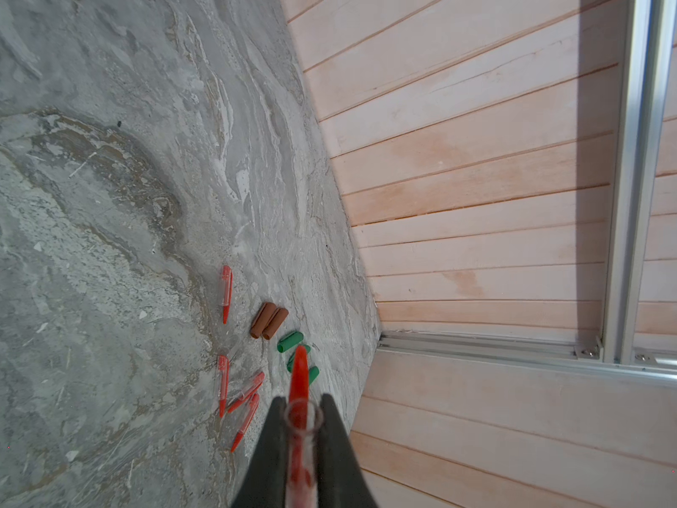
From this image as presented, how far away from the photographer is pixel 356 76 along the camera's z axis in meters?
0.458

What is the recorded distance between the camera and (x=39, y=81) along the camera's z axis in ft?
0.492

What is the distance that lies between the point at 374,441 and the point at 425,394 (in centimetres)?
13.1

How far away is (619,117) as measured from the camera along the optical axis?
40.6 centimetres

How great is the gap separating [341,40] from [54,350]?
0.494 meters

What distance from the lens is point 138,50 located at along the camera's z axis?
8.12 inches

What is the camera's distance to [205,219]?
10.00 inches

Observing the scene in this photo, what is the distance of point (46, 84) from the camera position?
15.3 cm

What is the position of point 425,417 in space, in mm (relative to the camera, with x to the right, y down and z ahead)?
(154, 283, 556)

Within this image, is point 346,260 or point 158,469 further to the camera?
point 346,260

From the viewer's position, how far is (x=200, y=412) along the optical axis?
237 millimetres

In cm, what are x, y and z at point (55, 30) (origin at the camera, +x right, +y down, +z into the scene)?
(-18.5, -13.7, 15.9)

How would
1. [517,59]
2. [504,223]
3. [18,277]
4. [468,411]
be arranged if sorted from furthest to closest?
[468,411] > [504,223] > [517,59] > [18,277]

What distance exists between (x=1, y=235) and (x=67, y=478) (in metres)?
0.142

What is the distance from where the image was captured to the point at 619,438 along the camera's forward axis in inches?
18.71

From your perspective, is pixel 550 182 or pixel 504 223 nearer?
pixel 550 182

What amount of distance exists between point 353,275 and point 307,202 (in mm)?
180

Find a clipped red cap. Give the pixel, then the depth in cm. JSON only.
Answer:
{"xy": [299, 373], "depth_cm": 9.4}
